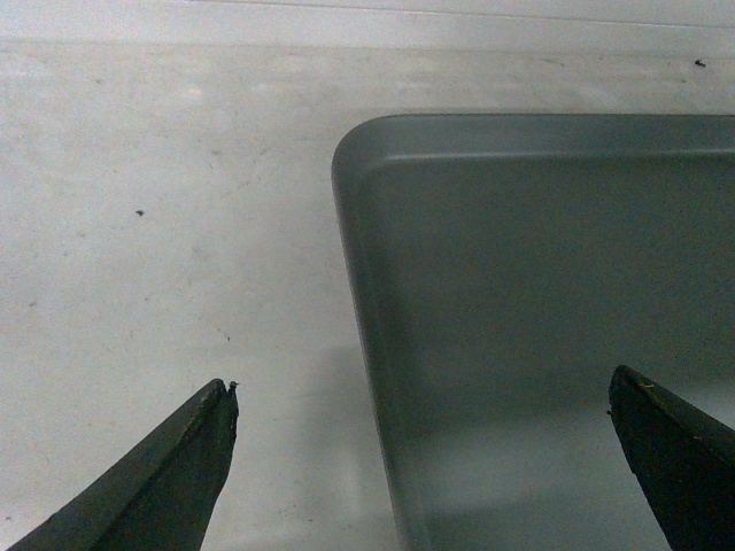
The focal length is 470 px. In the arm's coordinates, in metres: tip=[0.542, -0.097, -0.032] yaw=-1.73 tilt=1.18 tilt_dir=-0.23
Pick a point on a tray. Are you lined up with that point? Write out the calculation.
Tray: pixel (532, 253)
Going straight down, the gripper lands at: (392, 435)
Error right in the image ≈ 0.055 m
Error up in the image ≈ 0.071 m
Image right, in the arm's axes = (cos(yaw), sin(yaw)) = (cos(-1.73), sin(-1.73)) = (-0.159, -0.987)
Image up, in the arm's axes = (-sin(yaw), cos(yaw)) = (0.987, -0.159)
Move = error right × image right + error up × image up = 0.055 × (-0.159, -0.987) + 0.071 × (0.987, -0.159) = (0.061, -0.066) m
Target = tip + move = (0.542, -0.097) + (0.061, -0.066) = (0.603, -0.163) m
Distance to move = √(0.061² + (-0.066)²) = 0.090 m
Lined up (within 0.02 m)? 0.090 ≥ 0.02, so no
